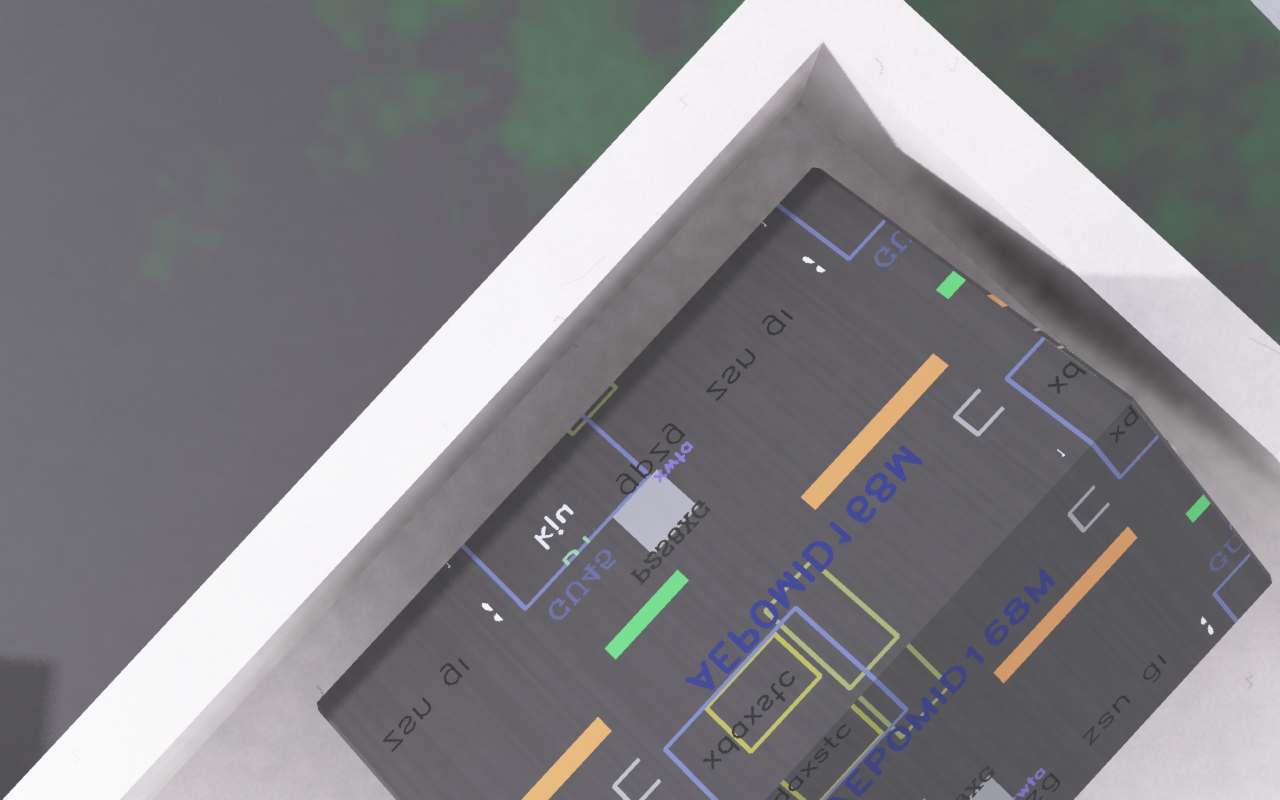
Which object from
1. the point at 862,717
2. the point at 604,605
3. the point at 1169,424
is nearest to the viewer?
the point at 862,717

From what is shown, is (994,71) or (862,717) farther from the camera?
(994,71)

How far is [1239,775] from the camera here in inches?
22.15

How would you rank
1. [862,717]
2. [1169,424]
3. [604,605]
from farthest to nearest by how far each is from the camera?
[1169,424]
[604,605]
[862,717]

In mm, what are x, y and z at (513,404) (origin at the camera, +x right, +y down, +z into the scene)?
(-23, 1, 553)

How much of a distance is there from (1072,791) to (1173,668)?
26 mm

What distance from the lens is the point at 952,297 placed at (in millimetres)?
491

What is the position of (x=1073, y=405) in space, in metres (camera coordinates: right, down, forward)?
(0.065, 0.001, 0.469)

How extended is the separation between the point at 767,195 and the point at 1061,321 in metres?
0.060

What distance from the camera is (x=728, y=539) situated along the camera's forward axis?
0.490 m

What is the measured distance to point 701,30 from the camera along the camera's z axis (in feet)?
1.871

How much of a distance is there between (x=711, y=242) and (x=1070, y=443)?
11.8 cm

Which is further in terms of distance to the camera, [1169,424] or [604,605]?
[1169,424]

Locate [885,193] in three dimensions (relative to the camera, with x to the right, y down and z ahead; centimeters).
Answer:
(4.5, -3.8, 56.6)

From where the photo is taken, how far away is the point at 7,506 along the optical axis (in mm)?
567

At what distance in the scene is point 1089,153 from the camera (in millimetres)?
570

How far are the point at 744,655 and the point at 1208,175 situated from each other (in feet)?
0.495

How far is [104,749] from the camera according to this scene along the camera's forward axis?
49.1 cm

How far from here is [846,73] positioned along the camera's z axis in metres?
0.503

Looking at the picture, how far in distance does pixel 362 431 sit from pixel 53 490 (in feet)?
0.323

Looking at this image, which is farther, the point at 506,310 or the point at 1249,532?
the point at 1249,532

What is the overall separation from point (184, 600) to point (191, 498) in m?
0.019

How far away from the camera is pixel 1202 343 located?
0.493m
